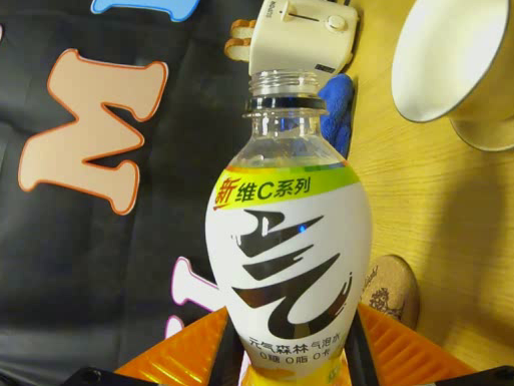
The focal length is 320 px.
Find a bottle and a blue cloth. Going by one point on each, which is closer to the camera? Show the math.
Bottle: at (290, 219), depth ≈ 8.7 cm
Blue cloth: at (339, 90), depth ≈ 37.6 cm
Comparison: 8.7 < 37.6
Closer to the camera: bottle
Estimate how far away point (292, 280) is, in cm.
8.8
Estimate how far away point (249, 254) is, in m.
0.09
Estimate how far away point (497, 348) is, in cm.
9.7
